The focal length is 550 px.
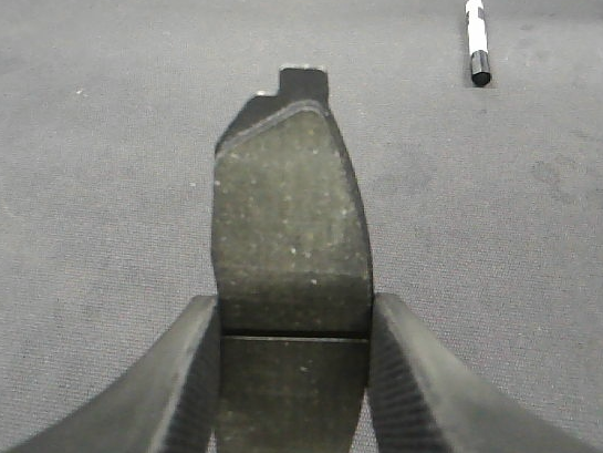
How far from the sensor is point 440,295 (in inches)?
14.15

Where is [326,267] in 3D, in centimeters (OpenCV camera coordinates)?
(0.5, 0.9, 11.7)

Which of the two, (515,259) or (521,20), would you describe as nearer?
(515,259)

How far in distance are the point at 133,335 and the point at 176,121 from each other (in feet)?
0.697

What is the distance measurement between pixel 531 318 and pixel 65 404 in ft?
0.930

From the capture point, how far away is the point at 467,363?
0.330m

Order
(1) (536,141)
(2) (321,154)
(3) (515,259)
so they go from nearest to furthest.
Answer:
(2) (321,154) < (3) (515,259) < (1) (536,141)

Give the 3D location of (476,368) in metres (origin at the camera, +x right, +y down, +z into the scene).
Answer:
(0.102, 0.082, 0.327)

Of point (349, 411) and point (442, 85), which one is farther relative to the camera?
point (442, 85)

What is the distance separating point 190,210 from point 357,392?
0.307 metres

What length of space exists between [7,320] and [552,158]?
412 millimetres

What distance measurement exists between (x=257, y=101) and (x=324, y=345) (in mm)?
55

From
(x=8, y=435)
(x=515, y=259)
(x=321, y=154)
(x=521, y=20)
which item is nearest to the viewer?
(x=321, y=154)

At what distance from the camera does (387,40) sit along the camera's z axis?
1.823 feet

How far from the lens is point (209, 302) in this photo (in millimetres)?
112

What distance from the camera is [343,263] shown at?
11.7cm

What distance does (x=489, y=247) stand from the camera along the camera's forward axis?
382mm

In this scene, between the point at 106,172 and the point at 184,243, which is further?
the point at 106,172

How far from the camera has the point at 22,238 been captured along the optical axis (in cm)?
40.7

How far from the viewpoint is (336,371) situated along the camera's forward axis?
12.5cm

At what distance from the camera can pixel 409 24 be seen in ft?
1.878

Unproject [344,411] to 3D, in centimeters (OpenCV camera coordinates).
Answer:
(1.0, 4.3, 13.0)
